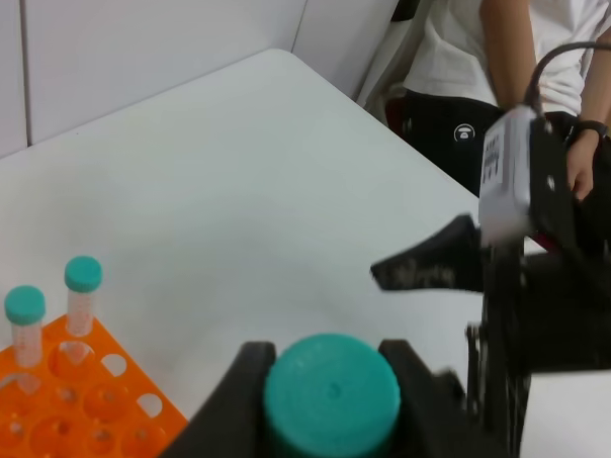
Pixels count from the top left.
[INFO] the point at (6, 119)/the point at (366, 230) farther from lens: the point at (366, 230)
[INFO] the point at (112, 383) depth: 38 centimeters
[INFO] pixel of the test tube: (331, 393)
